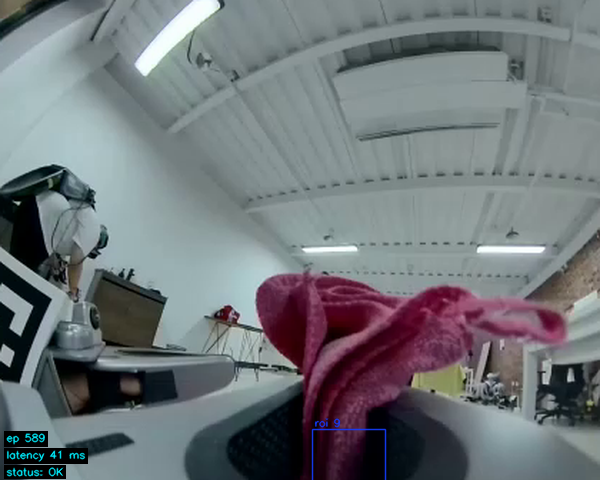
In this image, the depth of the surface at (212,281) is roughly 3.41 m.
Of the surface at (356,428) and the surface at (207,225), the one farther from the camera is the surface at (207,225).
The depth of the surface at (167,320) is 2.70 m.
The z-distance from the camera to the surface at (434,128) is 1.75 m.
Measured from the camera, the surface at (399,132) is 1.93 m away.
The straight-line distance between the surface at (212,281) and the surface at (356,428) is 3.71 m.
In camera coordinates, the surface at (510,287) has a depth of 3.89 m.
